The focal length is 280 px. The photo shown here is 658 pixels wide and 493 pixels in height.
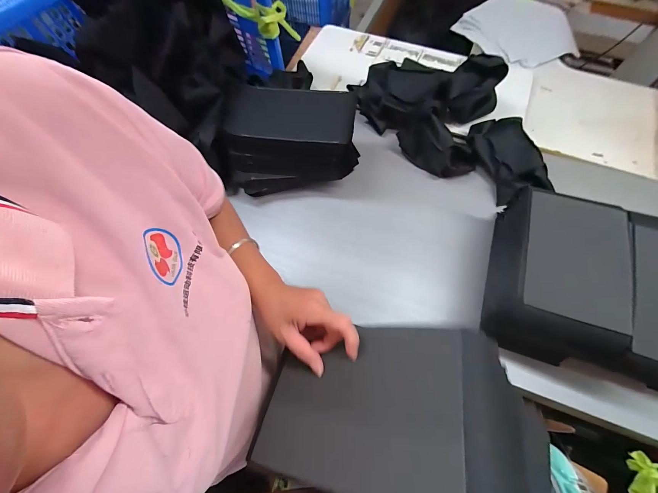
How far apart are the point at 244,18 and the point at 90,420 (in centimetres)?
85.0

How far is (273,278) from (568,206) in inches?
20.75

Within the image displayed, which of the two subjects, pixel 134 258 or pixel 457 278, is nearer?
pixel 134 258

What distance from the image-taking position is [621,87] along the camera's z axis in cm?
83.0

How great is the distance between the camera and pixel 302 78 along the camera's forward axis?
74.5cm

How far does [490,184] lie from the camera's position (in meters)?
0.703

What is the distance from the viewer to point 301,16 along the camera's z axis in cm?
148.8

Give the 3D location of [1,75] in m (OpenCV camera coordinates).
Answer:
(-0.179, -0.093, 0.153)

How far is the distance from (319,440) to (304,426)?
0.075 ft

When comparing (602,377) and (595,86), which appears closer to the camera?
(602,377)

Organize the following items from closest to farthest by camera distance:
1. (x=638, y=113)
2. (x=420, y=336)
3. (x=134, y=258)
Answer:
1. (x=134, y=258)
2. (x=420, y=336)
3. (x=638, y=113)

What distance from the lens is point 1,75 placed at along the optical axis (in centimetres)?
15.3

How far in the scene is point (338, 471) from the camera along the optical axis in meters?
0.249

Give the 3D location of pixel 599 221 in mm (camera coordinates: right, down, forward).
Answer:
(458, -43, 476)

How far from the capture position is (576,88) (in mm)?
818

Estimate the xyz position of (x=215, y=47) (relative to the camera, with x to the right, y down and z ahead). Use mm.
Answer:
(-288, -507, 711)

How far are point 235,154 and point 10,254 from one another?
1.830 ft

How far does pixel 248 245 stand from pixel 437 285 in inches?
16.94

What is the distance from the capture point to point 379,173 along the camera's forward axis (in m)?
0.720

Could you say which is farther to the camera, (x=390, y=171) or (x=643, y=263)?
(x=390, y=171)

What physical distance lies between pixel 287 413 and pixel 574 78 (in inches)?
45.42

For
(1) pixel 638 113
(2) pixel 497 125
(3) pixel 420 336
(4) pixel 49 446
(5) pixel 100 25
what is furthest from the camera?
(1) pixel 638 113

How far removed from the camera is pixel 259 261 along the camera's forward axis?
1.286ft
